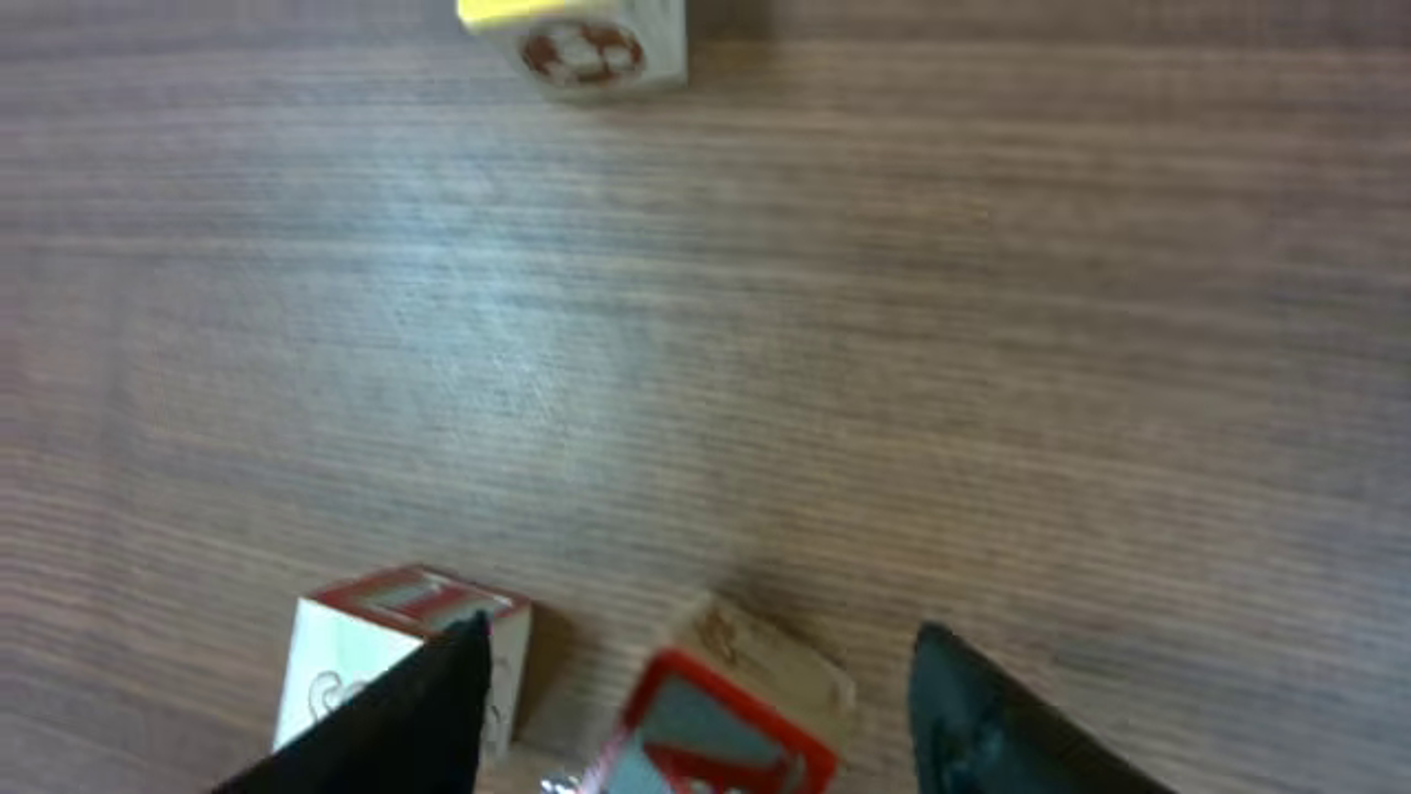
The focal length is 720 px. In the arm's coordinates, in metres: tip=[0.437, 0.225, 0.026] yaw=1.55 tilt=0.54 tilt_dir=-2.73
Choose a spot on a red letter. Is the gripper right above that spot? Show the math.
Red letter: pixel (717, 728)
Spot straight below the gripper: (720, 628)
Error right in the image ≈ 0.001 m
Error up in the image ≈ -0.012 m
Image right, in the arm's axes = (cos(yaw), sin(yaw)) = (cos(1.55), sin(1.55)) = (0.021, 1.000)
Image up, in the arm's axes = (-sin(yaw), cos(yaw)) = (-1.000, 0.021)
Move = error right * image right + error up * image up = 0.001 * (0.021, 1.000) + (-0.012) * (-1.000, 0.021) = (0.012, 0.001) m
Goal = tip + move = (0.437, 0.225) + (0.012, 0.001) = (0.449, 0.226) m
Length of the move = sqrt(0.012^2 + 0.001^2) = 0.012 m
Lined up (within 0.02 m)? 0.012 < 0.02, so yes
